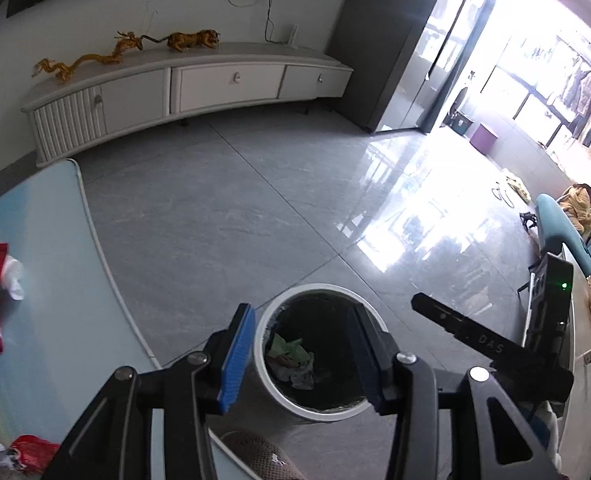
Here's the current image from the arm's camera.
Input: Is the spot at (465, 134) nearer the camera than the spot at (228, 217), or is it the reverse?
Output: the spot at (228, 217)
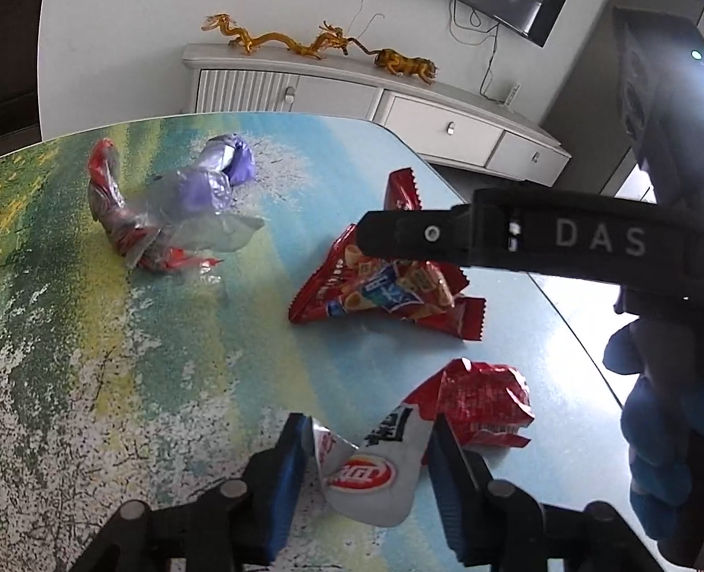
Input: Is the spot at (180, 414) nearer the camera than the spot at (294, 328), or is it the reverse?
Output: the spot at (180, 414)
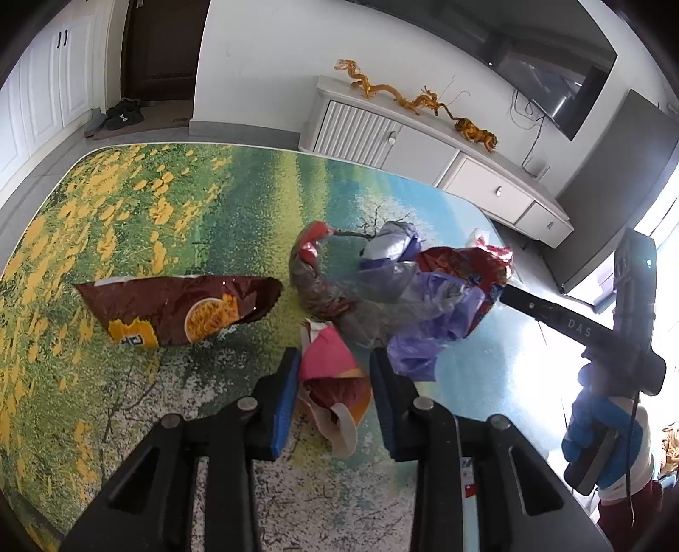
Input: Is the spot at (345, 86) nearer the camera than the spot at (454, 375), or is it the reverse?
Output: the spot at (454, 375)
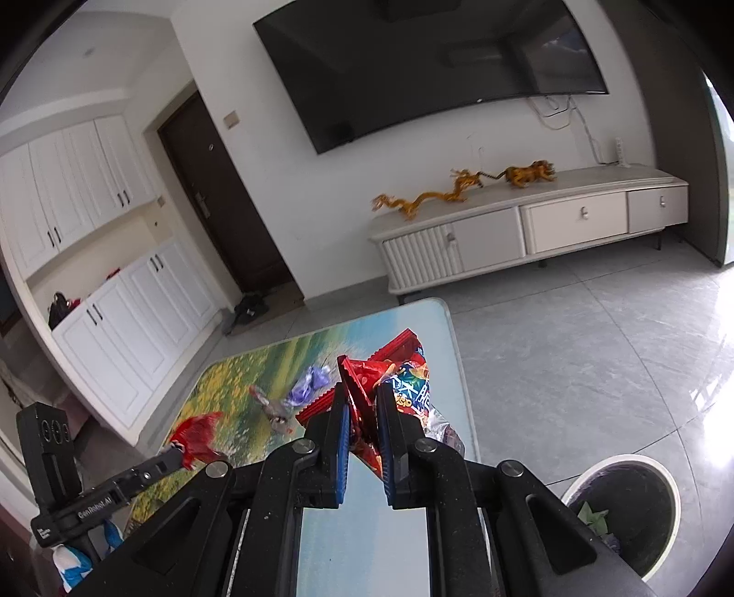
Input: Is the spot at (224, 155) nearer the camera than the spot at (464, 431), or is it the reverse?
Output: the spot at (464, 431)
